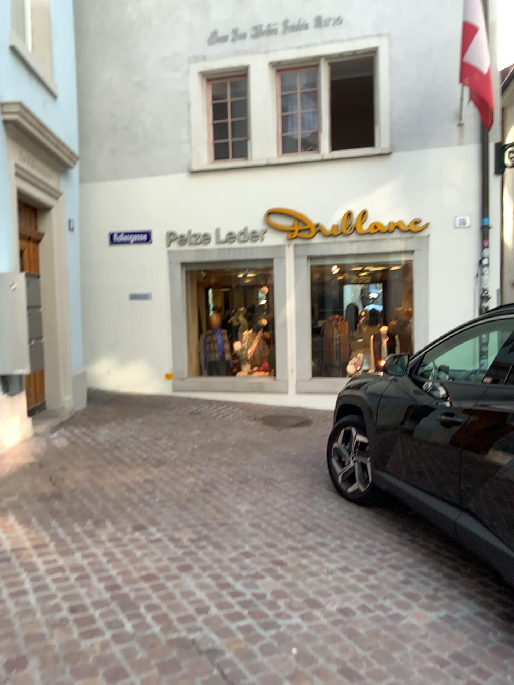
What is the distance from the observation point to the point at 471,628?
8.95 feet

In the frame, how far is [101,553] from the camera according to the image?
10.5 feet

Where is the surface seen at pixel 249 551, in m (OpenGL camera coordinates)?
(-0.05, -1.26, -3.39)

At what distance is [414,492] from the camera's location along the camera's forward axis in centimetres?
348

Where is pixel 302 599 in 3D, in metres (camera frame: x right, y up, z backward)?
(0.22, -1.31, -2.86)

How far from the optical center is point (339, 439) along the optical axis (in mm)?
4785

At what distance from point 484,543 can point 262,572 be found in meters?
1.25

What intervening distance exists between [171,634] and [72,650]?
16.1 inches

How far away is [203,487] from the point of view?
456cm

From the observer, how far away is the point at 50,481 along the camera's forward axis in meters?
4.41

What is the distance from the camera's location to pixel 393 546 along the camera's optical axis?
3.69m

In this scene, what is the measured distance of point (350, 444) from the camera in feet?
15.2

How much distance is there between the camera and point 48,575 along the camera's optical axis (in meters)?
2.89

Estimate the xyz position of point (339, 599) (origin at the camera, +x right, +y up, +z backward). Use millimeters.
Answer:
(418, -1323, -2896)
